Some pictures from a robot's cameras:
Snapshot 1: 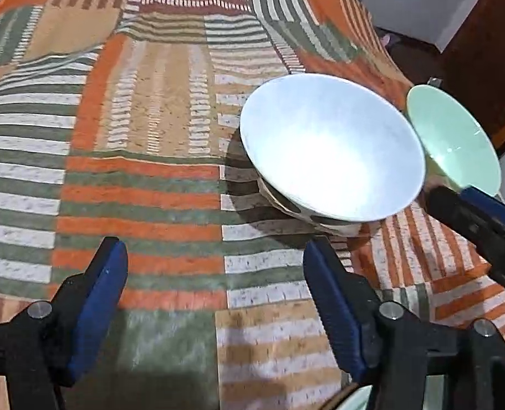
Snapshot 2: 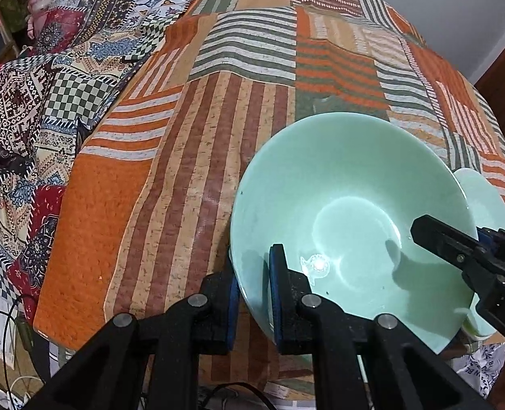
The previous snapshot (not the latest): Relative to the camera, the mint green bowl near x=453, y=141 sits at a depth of 351 mm.
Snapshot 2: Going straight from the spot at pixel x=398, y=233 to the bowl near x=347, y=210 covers 42 mm.
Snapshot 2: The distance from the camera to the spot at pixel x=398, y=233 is 153 mm.
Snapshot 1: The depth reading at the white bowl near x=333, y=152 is 281 mm.
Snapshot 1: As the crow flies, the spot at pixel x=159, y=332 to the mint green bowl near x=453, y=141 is 365 mm.
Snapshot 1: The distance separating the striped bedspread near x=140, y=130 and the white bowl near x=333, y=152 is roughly 162 mm.
